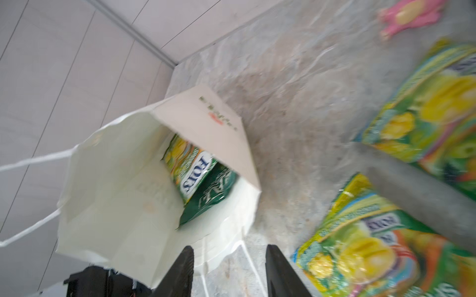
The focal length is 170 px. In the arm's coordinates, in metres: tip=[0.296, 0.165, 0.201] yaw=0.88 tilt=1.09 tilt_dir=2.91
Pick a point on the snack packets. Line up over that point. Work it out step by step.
Snack packets: pixel (373, 257)
Where the gripper would land: (311, 248)
Error right in the picture ~ 0.058 m
Error up in the picture ~ -0.006 m
Picture right, in the arm's axes = (cos(yaw), sin(yaw)) = (cos(0.88), sin(0.88)) = (0.637, 0.771)
Picture up, in the arm's axes = (-sin(yaw), cos(yaw)) = (-0.771, 0.637)
Move = error right * picture right + error up * picture up = 0.058 * (0.637, 0.771) + (-0.006) * (-0.771, 0.637) = (0.042, 0.041) m
Goal = tip + move = (0.296, 0.165) + (0.042, 0.041) = (0.338, 0.206) m
Length of the move = sqrt(0.042**2 + 0.041**2) = 0.059 m
Lined up before the move (within 0.02 m)? 0.059 >= 0.02, so no
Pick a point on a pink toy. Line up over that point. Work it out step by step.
Pink toy: pixel (409, 15)
Where the gripper would land: (311, 248)
Error right in the picture ~ 0.168 m
Error up in the picture ~ 0.245 m
Picture right, in the arm's axes = (cos(yaw), sin(yaw)) = (cos(0.88), sin(0.88)) = (0.637, 0.771)
Picture up, in the arm's axes = (-sin(yaw), cos(yaw)) = (-0.771, 0.637)
Move = error right * picture right + error up * picture up = 0.168 * (0.637, 0.771) + 0.245 * (-0.771, 0.637) = (-0.082, 0.286) m
Goal = tip + move = (0.296, 0.165) + (-0.082, 0.286) = (0.214, 0.451) m
Length of the move = sqrt((-0.082)**2 + 0.286**2) = 0.298 m
Lined up before the move (within 0.02 m)? 0.298 >= 0.02, so no
